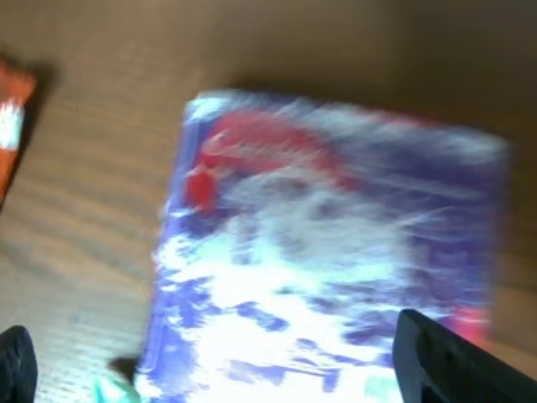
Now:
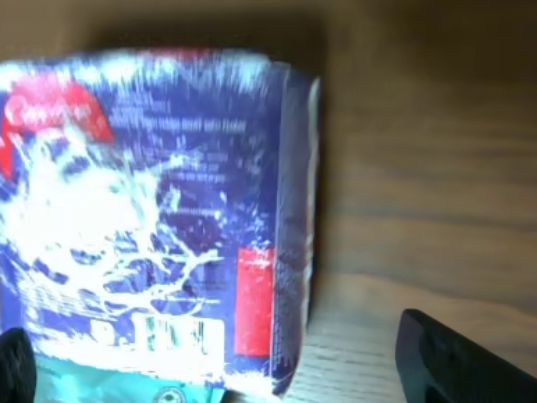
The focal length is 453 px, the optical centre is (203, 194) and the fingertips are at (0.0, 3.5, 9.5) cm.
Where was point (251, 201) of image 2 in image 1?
[475, 264]
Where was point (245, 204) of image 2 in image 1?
[470, 267]
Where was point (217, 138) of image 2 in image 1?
[451, 202]
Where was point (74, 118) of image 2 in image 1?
[305, 161]
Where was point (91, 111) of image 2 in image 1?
[325, 157]
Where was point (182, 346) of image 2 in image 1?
out of view
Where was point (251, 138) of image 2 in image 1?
[474, 207]
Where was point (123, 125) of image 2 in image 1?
[359, 176]
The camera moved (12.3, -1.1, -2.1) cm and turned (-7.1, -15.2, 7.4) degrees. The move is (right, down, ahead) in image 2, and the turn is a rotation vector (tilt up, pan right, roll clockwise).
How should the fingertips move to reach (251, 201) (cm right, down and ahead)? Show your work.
Match in image 1: (475, 264)
Lens distortion: small
Without the rotation = (475, 264) rotated by (7.1, 15.2, -7.4) degrees = (677, 164)
Disparity in x = 677 - 251 = 426 px
Pixels from centre = 677 - 203 = 474 px
Depth = (focal length × move right - pixels from centre × move ahead) / disparity = (453 × 12.3 - 474 × (-2.1)) / 426 = (5571.9 - (-995.4)) / 426 = 6567.3 / 426 = 15.4 cm
Right of the camera = (x - centre x) × depth / focal length = (251 - 203) × 15.4 / 453 = 1.6 cm
Down from the camera = (y - centre y) × depth / focal length = (201 - 194) × 15.4 / 453 = 0.2 cm
From the fingertips = (right, down, depth) - fingertips = (1.6, 0.2, 15.4) - (0.0, 3.5, 9.5) = (1.6, -3.3, 5.9) cm
Between the fingers? no
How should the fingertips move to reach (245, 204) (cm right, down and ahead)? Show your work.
Match in image 1: (470, 267)
Lens distortion: small
Without the rotation = (470, 267) rotated by (7.1, 15.2, -7.4) degrees = (669, 169)
Disparity in x = 669 - 245 = 424 px
Pixels from centre = 669 - 203 = 466 px
Depth = (focal length × move right - pixels from centre × move ahead) / disparity = (453 × 12.3 - 466 × (-2.1)) / 424 = (5571.9 - (-978.6)) / 424 = 6550.5 / 424 = 15.4 cm
Right of the camera = (x - centre x) × depth / focal length = (245 - 203) × 15.4 / 453 = 1.4 cm
Down from the camera = (y - centre y) × depth / focal length = (204 - 194) × 15.4 / 453 = 0.3 cm
From the fingertips = (right, down, depth) - fingertips = (1.4, 0.3, 15.4) - (0.0, 3.5, 9.5) = (1.4, -3.2, 5.9) cm
Between the fingers? no
